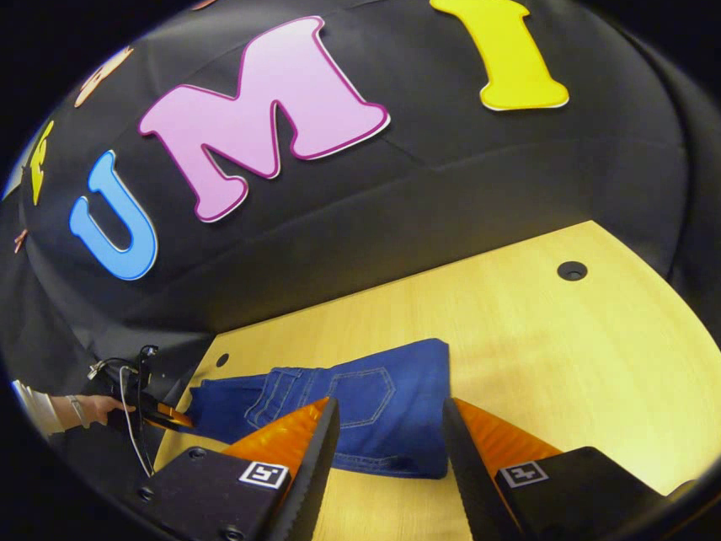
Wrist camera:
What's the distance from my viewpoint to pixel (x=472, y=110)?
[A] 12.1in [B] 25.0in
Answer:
[A] 12.1in
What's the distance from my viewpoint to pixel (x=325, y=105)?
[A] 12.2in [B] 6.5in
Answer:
[A] 12.2in
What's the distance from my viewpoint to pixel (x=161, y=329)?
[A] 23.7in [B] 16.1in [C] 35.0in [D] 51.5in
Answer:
[A] 23.7in
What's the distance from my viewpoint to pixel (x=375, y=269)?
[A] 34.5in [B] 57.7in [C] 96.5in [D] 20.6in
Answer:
[D] 20.6in
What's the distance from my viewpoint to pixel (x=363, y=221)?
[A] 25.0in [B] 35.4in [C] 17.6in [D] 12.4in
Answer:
[C] 17.6in
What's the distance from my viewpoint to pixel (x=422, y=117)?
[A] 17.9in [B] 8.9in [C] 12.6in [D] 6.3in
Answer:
[C] 12.6in
